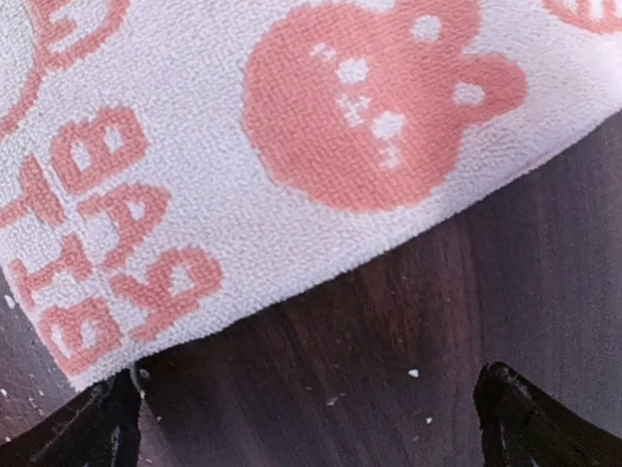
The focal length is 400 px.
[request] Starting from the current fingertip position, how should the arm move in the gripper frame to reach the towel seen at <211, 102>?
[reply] 0.8 inches left, then 2.7 inches up, then 0.7 inches forward.
